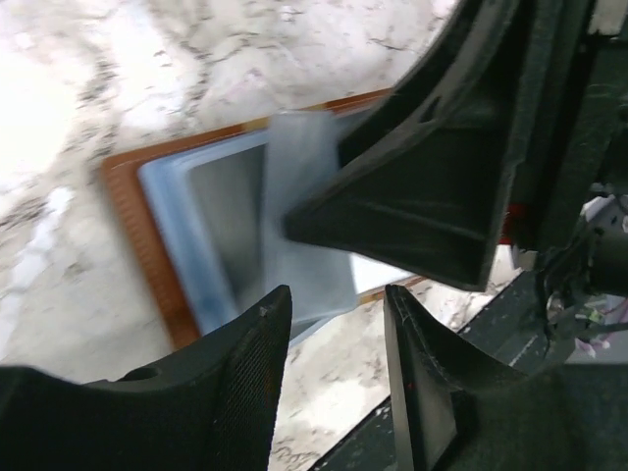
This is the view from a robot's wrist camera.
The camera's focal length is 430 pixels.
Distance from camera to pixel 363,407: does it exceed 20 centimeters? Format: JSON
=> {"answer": true}
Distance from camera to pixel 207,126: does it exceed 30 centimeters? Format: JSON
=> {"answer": false}
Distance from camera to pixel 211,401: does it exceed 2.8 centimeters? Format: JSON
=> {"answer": true}
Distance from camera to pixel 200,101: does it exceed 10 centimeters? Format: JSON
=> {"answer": true}
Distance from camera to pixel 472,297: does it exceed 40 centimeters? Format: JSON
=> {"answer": false}
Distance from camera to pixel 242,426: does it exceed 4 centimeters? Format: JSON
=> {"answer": true}
